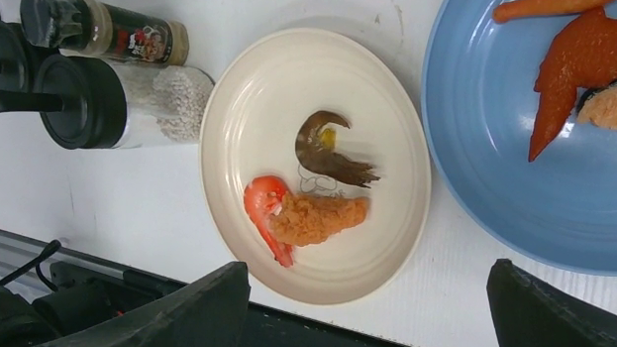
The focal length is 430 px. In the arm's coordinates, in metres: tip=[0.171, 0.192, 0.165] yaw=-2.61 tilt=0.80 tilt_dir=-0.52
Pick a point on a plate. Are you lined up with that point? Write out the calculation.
Plate: pixel (366, 104)
Where the gripper would land if lowered vertically: (464, 208)
Offset right in the picture ≈ -0.076 m
Offset up in the picture ≈ 0.063 m
Picture right, in the arm's axes = (cos(yaw), sin(yaw)) = (cos(-2.61), sin(-2.61)) = (-0.862, -0.507)
Picture up, in the arm's axes = (-sin(yaw), cos(yaw)) = (0.507, -0.862)
Move = offset right × picture right + offset up × picture up = -0.076 × (-0.862, -0.507) + 0.063 × (0.507, -0.862) = (0.097, -0.016) m
New position = tip + move = (0.171, 0.192) + (0.097, -0.016) = (0.268, 0.176) m
Distance to move = √(0.097² + (-0.016)²) = 0.098 m
Lined up (within 0.02 m)? 0.098 ≥ 0.02, so no
